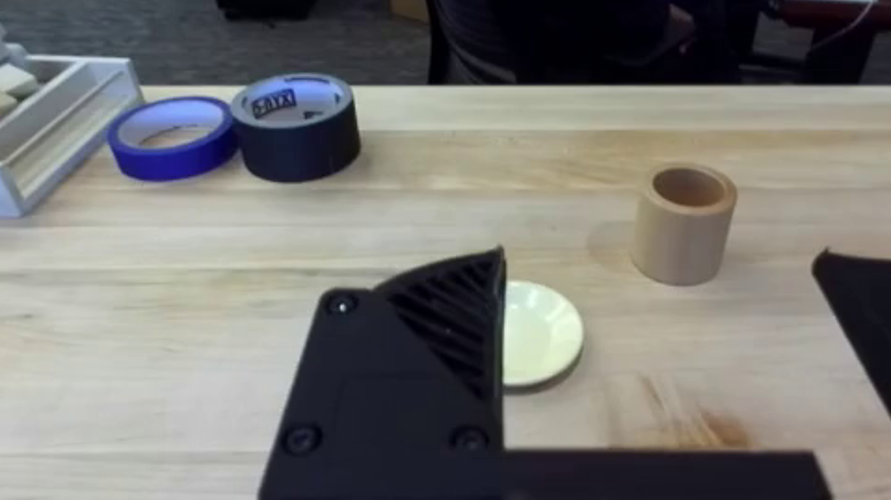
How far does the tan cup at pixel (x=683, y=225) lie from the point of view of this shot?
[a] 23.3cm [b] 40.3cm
b
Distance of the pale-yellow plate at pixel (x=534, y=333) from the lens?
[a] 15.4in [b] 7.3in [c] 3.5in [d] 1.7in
a
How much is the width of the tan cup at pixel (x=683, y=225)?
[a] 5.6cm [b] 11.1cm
a
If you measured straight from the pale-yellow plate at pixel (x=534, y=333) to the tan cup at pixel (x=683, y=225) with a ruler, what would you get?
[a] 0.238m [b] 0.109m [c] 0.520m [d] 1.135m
b
